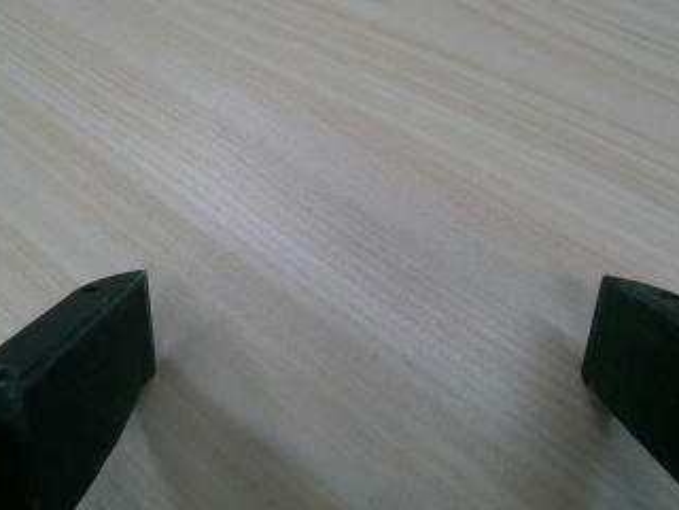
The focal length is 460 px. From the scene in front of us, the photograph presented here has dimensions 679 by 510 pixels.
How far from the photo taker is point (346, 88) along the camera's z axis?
0.138 meters

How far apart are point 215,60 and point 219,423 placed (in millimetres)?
108

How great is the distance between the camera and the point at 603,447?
9.6 cm

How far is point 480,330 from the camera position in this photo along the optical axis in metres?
0.106

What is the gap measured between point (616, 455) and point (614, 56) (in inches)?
4.71

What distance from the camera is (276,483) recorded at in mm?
90

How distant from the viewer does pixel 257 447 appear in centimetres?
9.3

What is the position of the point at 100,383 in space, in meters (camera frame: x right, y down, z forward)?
(-0.034, 0.018, 0.065)

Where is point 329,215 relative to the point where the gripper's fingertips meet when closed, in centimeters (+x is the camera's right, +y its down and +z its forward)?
(-0.7, -1.6, 0.5)

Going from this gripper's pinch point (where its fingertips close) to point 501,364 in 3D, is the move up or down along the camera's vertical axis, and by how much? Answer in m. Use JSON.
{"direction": "down", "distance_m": 0.017}

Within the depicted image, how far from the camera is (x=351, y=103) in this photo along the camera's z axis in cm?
13.5

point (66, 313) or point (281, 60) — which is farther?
point (281, 60)

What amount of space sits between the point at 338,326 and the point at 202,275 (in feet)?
0.114

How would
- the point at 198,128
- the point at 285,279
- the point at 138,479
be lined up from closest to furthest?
1. the point at 138,479
2. the point at 285,279
3. the point at 198,128

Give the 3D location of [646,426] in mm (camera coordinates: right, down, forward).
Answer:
(48, 27, 74)

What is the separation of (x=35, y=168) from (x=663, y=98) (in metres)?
0.181

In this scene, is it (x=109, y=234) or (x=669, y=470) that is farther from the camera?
(x=109, y=234)

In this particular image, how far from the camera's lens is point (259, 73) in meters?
0.140

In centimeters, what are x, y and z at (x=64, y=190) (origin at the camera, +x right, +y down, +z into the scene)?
(-7.3, -1.7, 11.9)

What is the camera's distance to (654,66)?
146 mm

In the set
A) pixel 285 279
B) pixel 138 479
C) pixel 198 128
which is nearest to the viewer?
pixel 138 479

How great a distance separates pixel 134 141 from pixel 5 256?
1.73 inches

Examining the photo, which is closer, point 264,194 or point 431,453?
point 431,453

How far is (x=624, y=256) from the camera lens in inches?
4.55

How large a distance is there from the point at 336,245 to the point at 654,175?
0.089m

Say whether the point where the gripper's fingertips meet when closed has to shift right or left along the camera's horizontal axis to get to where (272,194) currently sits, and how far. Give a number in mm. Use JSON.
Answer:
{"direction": "left", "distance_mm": 22}

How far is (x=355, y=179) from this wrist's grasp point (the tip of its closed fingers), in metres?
0.029
